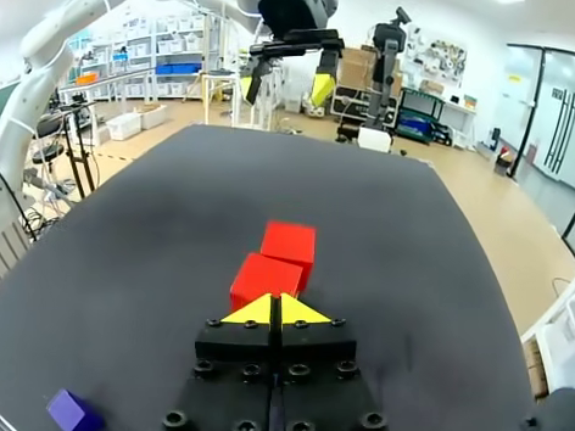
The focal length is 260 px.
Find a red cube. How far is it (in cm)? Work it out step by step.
Position in the image: (290, 242)
Edge pixels: (261, 247), (313, 260)
Size in pixels = sqrt((313 - 261)**2 + (260 - 247)**2) = 54 px
Physical size ~ 3.0 cm
Depth = focal length * physical size / size in pixels = 260 * 3.0 / 54 = 14.4 cm
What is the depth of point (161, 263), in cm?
26.7
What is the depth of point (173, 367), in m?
0.171
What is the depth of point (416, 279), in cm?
28.4
